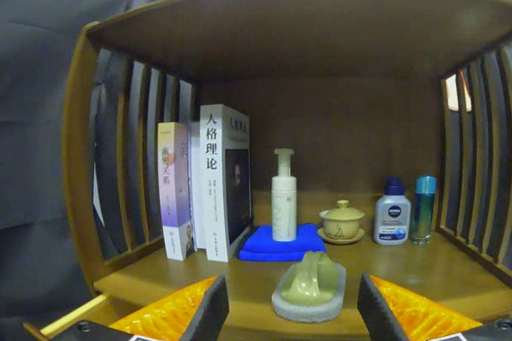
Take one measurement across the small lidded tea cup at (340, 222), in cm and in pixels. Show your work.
Physical size ~ 7.6 cm
Edge pixels: (320, 222), (363, 222)
Size in the image = 363 - 320 = 43 px
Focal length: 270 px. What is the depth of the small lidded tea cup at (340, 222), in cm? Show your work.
Depth = focal length * physical size / size in the image = 270 * 7.6 / 43 = 47.7 cm
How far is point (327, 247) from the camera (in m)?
0.457
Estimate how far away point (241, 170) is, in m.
0.476
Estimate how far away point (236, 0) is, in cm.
22.9
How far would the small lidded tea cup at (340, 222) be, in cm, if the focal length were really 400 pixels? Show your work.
Depth = focal length * physical size / size in the image = 400 * 7.6 / 43 = 70.7 cm
